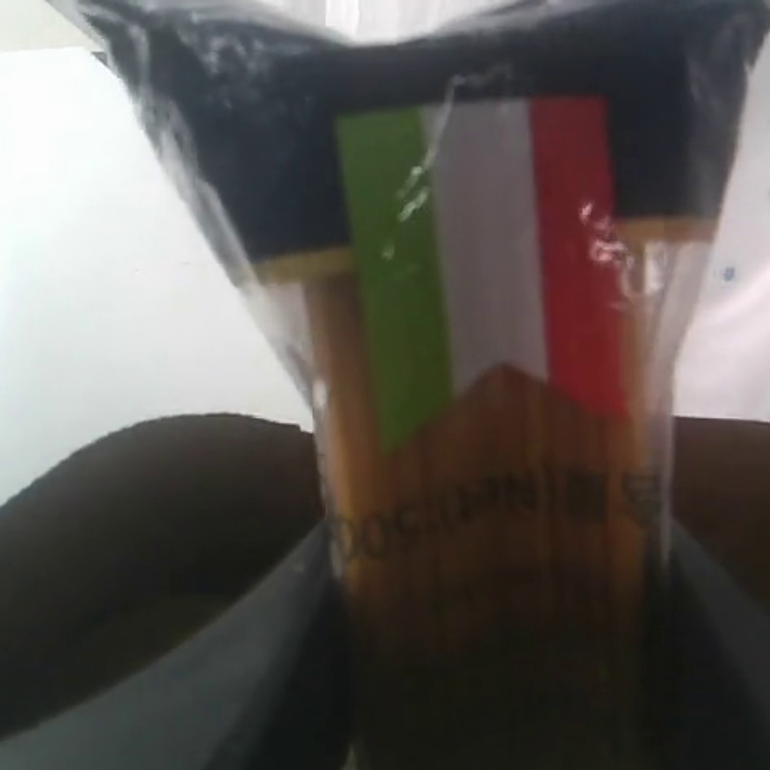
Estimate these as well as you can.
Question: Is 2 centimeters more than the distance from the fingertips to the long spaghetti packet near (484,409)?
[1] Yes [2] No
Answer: 2

